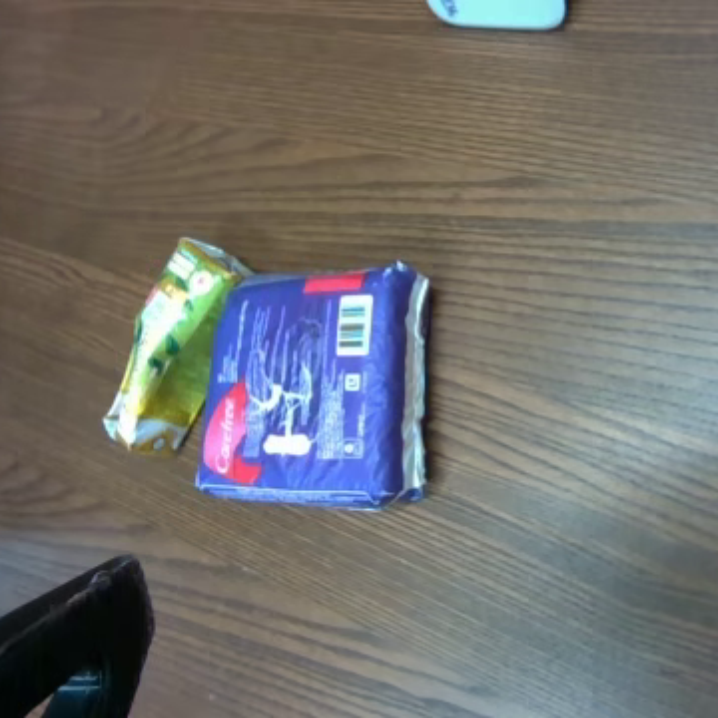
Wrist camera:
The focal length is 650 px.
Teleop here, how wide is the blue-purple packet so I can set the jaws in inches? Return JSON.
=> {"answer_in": 4.8}
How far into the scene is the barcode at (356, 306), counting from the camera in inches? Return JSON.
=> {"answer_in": 13.5}
